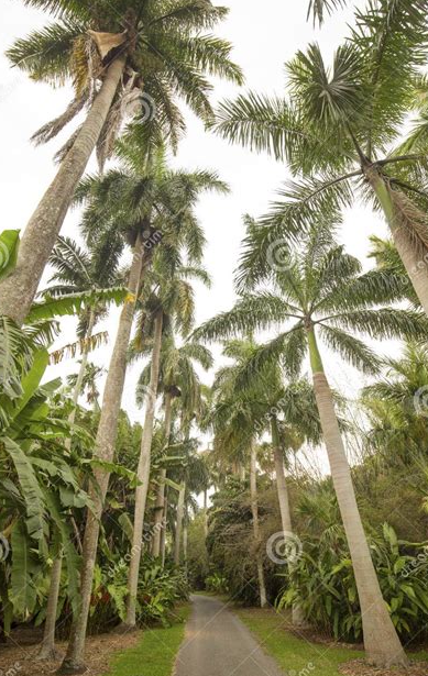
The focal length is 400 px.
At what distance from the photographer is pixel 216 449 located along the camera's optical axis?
54.9ft

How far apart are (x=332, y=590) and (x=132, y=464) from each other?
10.7m

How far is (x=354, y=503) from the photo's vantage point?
32.0 ft

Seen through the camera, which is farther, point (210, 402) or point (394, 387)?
point (210, 402)

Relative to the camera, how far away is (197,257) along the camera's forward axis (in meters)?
15.8

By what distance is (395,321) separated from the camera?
1101 cm

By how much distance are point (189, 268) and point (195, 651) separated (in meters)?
14.6

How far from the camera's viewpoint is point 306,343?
45.3 feet

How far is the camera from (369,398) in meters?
20.5

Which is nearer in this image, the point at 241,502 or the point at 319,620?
the point at 319,620

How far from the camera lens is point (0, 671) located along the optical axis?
24.2 ft

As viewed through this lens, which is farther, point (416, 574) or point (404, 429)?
point (404, 429)

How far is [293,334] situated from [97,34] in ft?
30.4

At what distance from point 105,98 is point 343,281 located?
780 centimetres

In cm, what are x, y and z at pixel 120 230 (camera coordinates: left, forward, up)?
(340, 1467, 391)

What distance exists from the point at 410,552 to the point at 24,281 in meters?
12.5

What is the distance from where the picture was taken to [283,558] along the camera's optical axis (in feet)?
51.5

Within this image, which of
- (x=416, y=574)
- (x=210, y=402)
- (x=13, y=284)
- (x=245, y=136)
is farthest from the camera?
(x=210, y=402)

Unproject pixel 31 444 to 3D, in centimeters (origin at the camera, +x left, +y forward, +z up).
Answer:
(287, 632, -168)

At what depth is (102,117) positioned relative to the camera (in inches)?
282

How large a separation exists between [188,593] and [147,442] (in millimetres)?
15730

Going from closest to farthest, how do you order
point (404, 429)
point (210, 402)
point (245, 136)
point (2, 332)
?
point (2, 332), point (245, 136), point (404, 429), point (210, 402)

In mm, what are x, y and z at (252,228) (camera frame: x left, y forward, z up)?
(-872, 9181, 2494)
